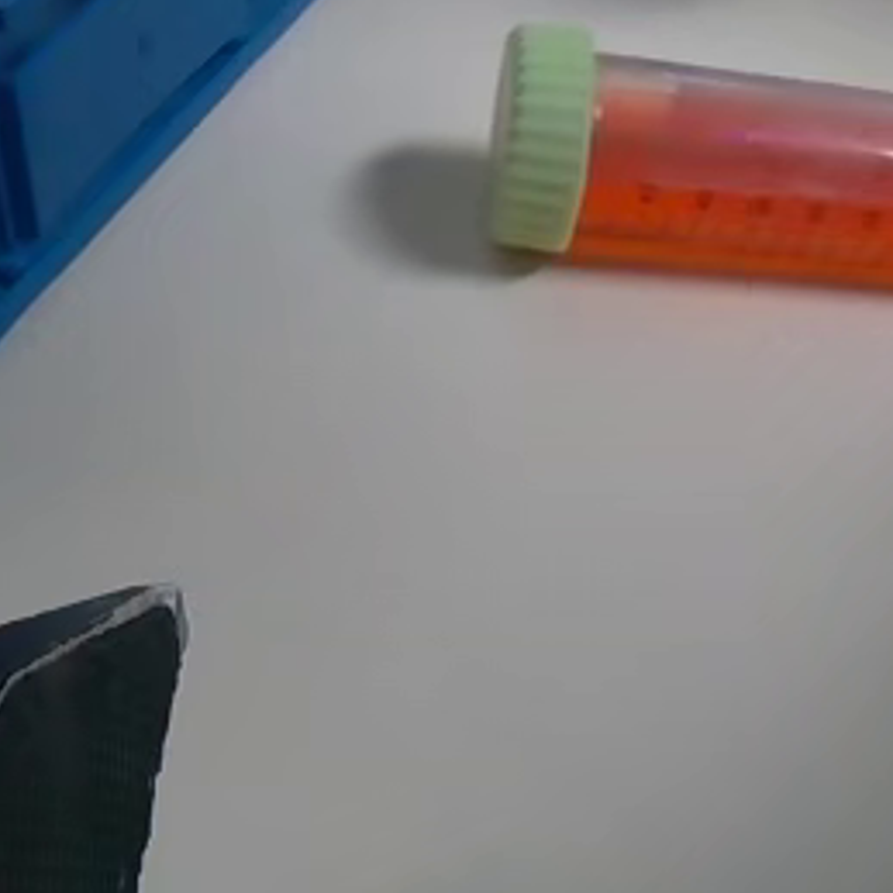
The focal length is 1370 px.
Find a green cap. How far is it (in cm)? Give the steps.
Position in the image: (549, 70)
Edge pixels: (529, 247), (555, 24)
Span in the image = √((555 - 529)² + (247 - 24)²) = 225 px
Physical span ≈ 3.4 cm
Distance from the camera = focal length × physical span / span in the image = 1370 × 3.4 / 225 = 20.7 cm
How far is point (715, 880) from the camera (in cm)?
15.1
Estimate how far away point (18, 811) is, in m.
0.072
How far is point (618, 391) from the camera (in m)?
0.201
